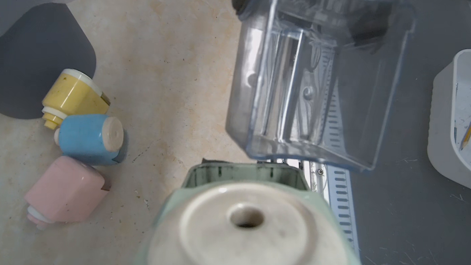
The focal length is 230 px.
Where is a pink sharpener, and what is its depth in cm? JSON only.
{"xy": [65, 196], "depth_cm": 27.7}
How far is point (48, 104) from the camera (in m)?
0.313
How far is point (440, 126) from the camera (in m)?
0.393
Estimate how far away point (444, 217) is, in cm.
36.9
